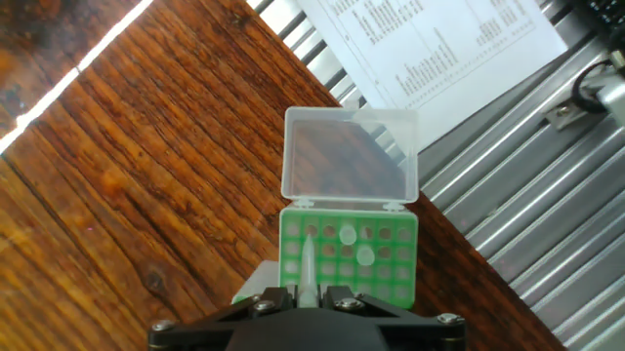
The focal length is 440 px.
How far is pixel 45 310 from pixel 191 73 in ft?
1.178

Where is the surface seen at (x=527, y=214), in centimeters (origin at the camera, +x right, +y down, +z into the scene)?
(24.9, 5.1, 52.1)

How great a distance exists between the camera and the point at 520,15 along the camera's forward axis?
495mm

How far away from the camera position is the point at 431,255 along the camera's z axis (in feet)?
1.738

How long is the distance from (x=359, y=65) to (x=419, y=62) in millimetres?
68

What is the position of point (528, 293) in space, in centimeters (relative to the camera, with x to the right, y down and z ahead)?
(25.5, 14.7, 53.0)

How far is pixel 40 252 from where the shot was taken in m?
0.560

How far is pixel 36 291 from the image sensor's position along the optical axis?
1.857ft

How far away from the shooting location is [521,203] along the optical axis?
52.0 cm

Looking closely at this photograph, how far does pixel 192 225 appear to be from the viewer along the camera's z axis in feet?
1.784

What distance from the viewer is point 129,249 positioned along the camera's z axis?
1.812 ft

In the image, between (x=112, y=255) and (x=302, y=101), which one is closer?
(x=302, y=101)

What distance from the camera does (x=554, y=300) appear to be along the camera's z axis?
52.9cm

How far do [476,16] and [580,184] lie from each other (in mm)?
229

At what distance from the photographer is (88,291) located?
0.562 metres

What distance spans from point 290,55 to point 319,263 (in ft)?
0.824

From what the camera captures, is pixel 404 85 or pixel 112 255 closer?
pixel 404 85

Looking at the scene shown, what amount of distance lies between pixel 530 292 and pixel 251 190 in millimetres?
356

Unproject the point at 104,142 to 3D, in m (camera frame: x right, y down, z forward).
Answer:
(-0.257, -0.035, 0.540)

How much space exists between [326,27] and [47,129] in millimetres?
362
